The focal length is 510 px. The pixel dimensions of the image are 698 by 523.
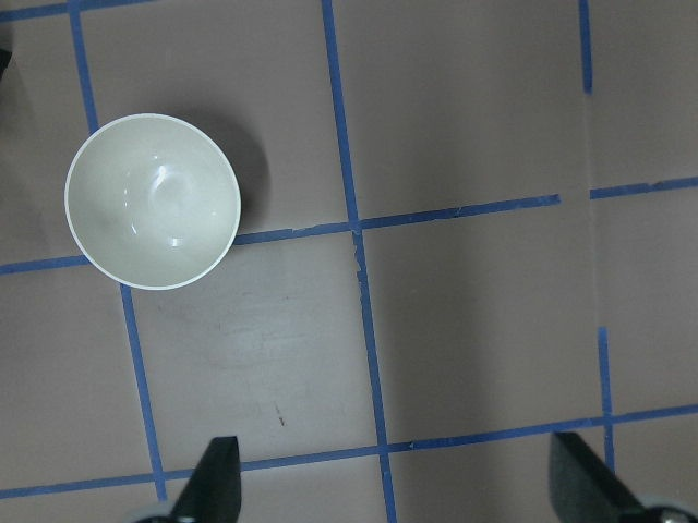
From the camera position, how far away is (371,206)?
50.6cm

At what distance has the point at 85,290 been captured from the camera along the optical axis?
1.695 ft

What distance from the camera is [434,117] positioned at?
495 millimetres

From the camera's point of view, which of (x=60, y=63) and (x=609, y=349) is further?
(x=609, y=349)

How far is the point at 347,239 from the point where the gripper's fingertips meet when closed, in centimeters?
36.0

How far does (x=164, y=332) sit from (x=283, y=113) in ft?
0.833

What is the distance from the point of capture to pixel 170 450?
538mm

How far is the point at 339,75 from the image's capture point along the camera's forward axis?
489 mm

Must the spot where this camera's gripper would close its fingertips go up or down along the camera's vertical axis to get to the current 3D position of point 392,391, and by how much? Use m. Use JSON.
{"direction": "down", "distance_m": 0.077}

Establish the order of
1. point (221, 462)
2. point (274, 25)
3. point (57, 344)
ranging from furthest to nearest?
1. point (57, 344)
2. point (274, 25)
3. point (221, 462)

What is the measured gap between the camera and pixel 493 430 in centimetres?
53.9

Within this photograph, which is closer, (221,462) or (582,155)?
(221,462)

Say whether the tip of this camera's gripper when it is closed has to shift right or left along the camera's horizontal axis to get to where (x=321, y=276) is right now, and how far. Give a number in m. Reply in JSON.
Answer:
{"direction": "left", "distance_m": 0.044}

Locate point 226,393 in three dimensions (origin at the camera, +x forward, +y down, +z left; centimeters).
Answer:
(53.1, 13.7, 13.2)

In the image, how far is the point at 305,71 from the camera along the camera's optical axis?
489 mm

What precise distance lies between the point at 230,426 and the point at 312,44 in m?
0.397

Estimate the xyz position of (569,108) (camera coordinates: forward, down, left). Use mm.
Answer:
(495, -152, -213)

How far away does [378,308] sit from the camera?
52.0 centimetres

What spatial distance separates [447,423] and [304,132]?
33.6 cm

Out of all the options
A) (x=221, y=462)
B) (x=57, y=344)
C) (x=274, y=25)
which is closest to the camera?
(x=221, y=462)

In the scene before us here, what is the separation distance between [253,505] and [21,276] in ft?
1.118

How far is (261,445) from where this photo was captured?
538 millimetres

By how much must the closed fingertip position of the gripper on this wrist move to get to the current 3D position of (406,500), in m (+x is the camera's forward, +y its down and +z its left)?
(0.388, 0.200, -0.046)

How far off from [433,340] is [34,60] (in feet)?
1.575

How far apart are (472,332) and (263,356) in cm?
21.9

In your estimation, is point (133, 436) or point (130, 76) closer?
point (130, 76)

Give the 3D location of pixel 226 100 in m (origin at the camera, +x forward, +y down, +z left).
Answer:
(0.493, -0.159, 0.122)
